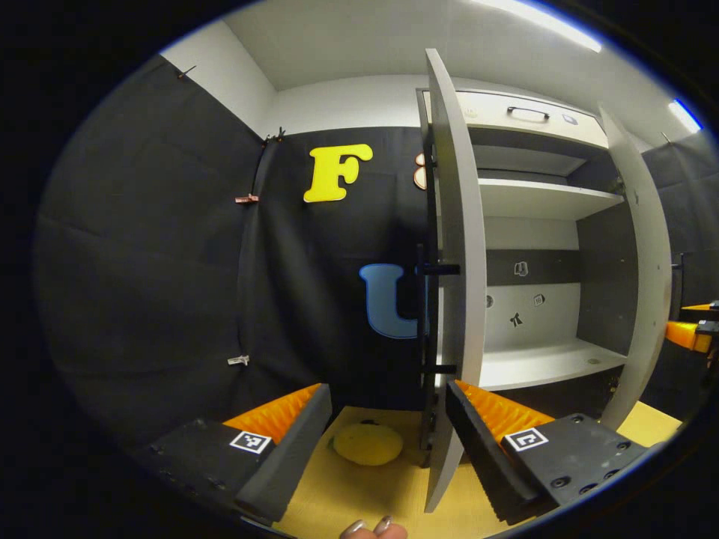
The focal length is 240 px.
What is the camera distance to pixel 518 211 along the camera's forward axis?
1.847 feet

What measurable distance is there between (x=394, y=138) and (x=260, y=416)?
119.8 centimetres

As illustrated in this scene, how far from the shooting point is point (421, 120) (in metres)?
0.434

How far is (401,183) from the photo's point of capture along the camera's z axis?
949 mm

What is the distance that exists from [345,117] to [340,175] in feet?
1.453

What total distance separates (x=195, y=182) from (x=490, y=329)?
3.642ft

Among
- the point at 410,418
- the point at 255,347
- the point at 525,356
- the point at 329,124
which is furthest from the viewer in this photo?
the point at 329,124

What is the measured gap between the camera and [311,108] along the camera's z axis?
1044 mm

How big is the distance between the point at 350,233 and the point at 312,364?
2.072 ft

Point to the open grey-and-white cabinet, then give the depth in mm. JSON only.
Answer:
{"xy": [544, 246], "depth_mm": 595}

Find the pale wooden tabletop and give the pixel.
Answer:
[373, 502]

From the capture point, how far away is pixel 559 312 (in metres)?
0.573

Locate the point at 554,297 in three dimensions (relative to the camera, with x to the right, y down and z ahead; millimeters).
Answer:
(624, 102, 580)

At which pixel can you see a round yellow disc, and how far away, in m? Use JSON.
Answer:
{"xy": [368, 442], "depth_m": 0.521}

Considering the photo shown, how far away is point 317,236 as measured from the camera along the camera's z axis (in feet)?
3.111

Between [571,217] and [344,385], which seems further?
[344,385]

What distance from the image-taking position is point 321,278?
3.088ft

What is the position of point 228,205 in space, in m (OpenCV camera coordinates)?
(-0.513, -0.277, 0.797)

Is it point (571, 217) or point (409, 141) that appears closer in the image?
point (571, 217)

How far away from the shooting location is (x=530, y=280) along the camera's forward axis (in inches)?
23.94
